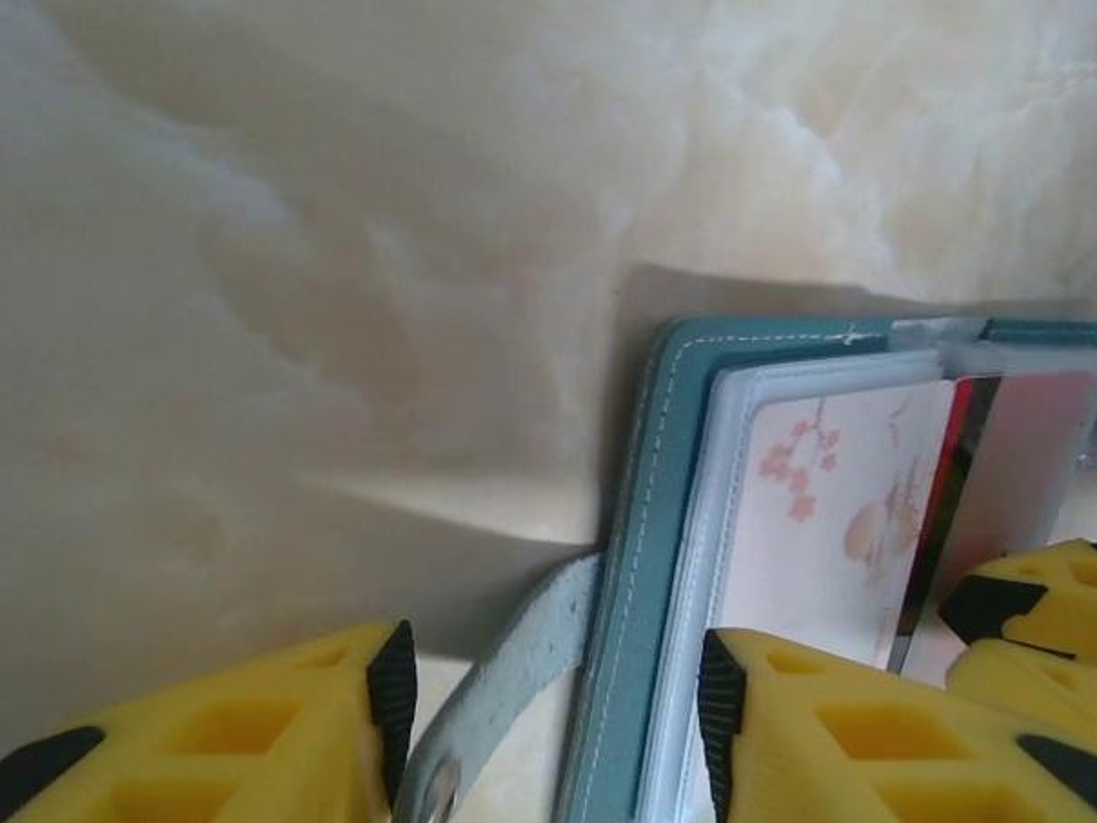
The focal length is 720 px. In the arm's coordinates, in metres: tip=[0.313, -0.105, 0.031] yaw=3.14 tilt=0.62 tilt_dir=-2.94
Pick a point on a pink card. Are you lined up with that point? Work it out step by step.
Pink card: at (841, 466)
Where the gripper would land if lowered straight down: (488, 591)
Error right in the image ≈ 0.066 m
Error up in the image ≈ 0.009 m
Image right, in the arm's axes = (cos(yaw), sin(yaw)) = (cos(3.14), sin(3.14)) = (-1.000, 0.002)
Image up, in the arm's axes = (-sin(yaw), cos(yaw)) = (-0.002, -1.000)
Move = error right × image right + error up × image up = 0.066 × (-1.000, 0.002) + 0.009 × (-0.002, -1.000) = (-0.066, -0.009) m
New position = tip + move = (0.313, -0.105) + (-0.066, -0.009) = (0.247, -0.114) m
Distance to move = √((-0.066)² + (-0.009)²) = 0.067 m
Lined up (within 0.02 m)? 0.067 ≥ 0.02, so no
